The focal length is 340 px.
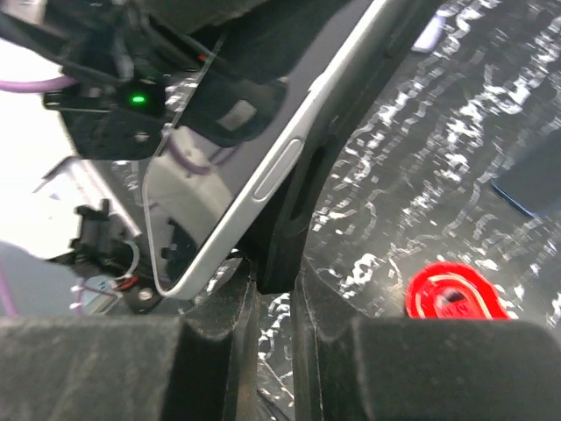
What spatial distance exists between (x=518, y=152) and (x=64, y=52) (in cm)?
51.7

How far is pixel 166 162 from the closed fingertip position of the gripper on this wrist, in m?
0.061

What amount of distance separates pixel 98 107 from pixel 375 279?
1.208ft

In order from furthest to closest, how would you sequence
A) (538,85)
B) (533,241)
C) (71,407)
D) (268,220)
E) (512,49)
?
(512,49), (538,85), (533,241), (268,220), (71,407)

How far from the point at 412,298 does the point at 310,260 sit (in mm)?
148

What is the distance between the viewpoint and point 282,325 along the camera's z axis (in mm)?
462

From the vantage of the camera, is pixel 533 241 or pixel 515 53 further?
pixel 515 53

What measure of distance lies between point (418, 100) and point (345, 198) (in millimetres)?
197

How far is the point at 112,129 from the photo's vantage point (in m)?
0.233

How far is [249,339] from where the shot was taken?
0.077 meters

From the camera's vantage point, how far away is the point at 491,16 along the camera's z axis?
55.2cm

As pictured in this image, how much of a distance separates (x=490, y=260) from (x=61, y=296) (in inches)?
26.10

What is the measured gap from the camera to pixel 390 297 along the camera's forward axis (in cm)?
43.7

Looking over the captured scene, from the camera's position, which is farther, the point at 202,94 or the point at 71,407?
the point at 202,94

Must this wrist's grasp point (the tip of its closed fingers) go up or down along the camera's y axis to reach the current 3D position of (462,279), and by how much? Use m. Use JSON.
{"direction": "down", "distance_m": 0.053}

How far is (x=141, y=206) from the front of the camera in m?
0.611

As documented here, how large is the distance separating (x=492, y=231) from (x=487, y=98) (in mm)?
207

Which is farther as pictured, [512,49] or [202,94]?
[512,49]

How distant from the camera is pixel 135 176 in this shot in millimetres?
633

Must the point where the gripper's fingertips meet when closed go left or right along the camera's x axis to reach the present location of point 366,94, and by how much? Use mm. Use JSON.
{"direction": "right", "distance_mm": 22}

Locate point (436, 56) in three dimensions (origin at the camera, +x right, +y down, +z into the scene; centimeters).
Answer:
(25.3, -25.5, 55.2)

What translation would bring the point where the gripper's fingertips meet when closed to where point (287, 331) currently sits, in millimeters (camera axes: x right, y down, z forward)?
(10, 137, 308)

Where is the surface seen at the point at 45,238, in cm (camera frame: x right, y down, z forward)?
(-28.0, 2.9, 40.4)

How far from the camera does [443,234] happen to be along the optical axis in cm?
44.7

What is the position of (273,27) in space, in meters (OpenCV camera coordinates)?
(-0.002, -0.054, 0.099)

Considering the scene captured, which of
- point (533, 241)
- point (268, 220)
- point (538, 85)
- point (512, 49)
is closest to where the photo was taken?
point (268, 220)

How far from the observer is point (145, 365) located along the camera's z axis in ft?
0.104
